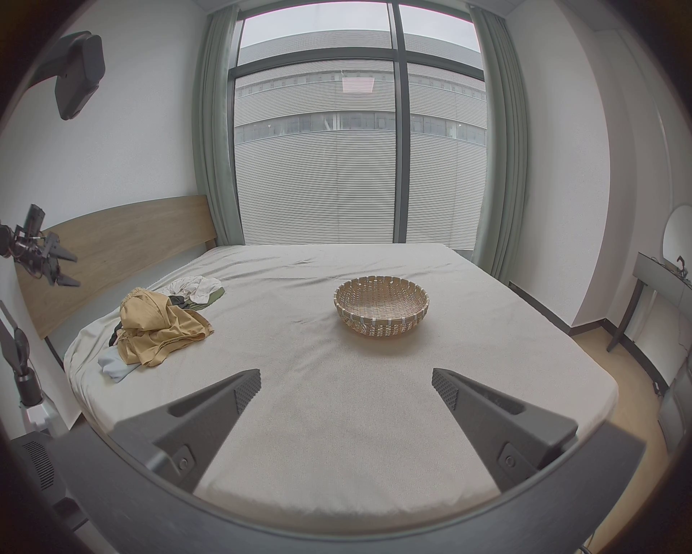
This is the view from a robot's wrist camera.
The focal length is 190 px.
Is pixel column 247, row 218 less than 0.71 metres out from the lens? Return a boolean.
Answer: false
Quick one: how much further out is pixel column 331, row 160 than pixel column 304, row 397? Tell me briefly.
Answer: That's about 1.02 metres.
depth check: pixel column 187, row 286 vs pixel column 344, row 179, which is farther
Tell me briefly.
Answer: Looks like pixel column 344, row 179.
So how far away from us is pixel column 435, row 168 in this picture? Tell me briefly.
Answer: Roughly 1.25 metres.
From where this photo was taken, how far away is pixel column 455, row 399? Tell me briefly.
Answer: It's 0.07 metres away.
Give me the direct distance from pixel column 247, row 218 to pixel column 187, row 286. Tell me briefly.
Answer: My estimate is 1.04 metres.
